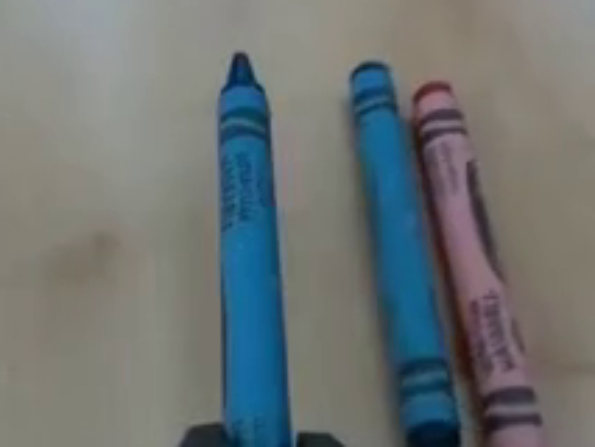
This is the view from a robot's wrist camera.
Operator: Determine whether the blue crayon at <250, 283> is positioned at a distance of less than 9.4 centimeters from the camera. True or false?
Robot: false
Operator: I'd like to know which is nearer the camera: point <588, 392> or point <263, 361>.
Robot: point <263, 361>
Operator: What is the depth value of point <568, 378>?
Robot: 16 centimeters
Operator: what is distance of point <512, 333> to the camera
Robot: 15 centimeters
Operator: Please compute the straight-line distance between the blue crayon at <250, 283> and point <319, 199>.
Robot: 6 centimeters
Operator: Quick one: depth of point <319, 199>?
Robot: 17 centimeters
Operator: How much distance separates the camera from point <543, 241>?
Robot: 17 centimeters
